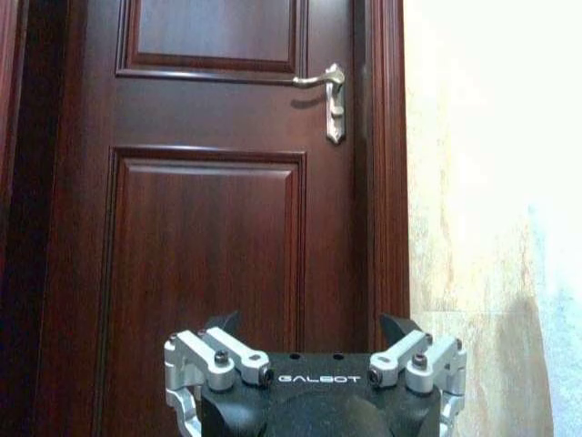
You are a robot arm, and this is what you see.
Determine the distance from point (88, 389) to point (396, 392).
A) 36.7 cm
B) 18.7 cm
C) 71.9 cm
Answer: C
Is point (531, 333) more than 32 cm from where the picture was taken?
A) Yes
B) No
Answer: A
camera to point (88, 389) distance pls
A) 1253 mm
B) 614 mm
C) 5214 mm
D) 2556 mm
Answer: B
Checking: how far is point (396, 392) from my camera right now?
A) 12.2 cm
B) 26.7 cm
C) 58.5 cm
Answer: A
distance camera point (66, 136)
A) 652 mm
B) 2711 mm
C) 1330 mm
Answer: A
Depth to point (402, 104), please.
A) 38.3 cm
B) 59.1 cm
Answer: B
